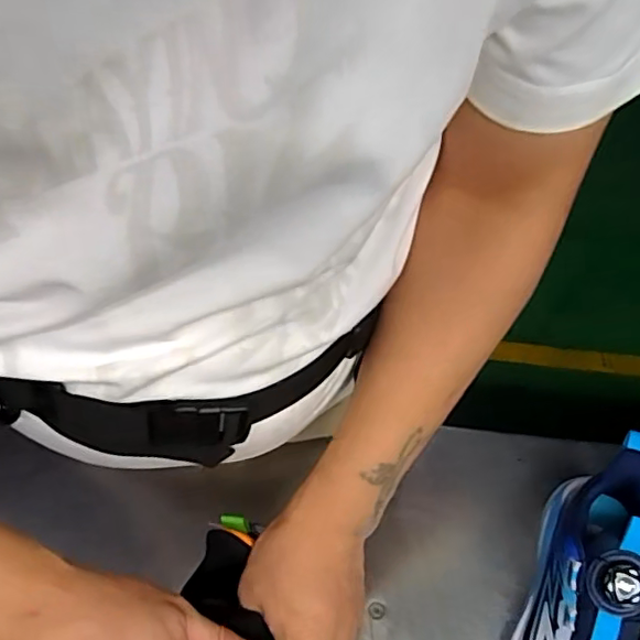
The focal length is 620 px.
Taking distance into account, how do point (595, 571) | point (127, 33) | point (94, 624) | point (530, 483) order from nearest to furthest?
1. point (127, 33)
2. point (94, 624)
3. point (595, 571)
4. point (530, 483)

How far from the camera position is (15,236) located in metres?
0.255

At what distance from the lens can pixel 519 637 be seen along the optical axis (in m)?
0.422

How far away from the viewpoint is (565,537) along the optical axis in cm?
41.2

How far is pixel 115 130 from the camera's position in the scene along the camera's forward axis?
0.740ft

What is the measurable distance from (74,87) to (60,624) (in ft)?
0.796

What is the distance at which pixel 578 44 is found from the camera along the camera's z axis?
265 millimetres

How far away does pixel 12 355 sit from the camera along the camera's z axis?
0.970 feet

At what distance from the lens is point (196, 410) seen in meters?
0.320

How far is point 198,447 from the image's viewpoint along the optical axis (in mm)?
348

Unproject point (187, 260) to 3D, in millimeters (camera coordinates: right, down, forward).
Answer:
(-49, -19, 249)

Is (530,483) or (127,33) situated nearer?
(127,33)

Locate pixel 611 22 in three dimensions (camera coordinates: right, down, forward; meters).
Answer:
(0.115, -0.111, 0.262)

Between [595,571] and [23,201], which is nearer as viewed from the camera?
[23,201]

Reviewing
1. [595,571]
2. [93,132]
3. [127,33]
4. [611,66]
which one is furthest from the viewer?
[595,571]

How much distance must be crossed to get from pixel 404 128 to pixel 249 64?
60 millimetres

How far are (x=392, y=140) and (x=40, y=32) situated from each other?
0.353ft

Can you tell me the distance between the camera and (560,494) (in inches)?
18.85

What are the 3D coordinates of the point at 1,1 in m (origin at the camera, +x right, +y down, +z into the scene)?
(-0.078, -0.075, 0.182)

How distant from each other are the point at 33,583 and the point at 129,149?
21.5 centimetres

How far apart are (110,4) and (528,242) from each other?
23.8 cm

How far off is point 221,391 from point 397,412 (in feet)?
0.354
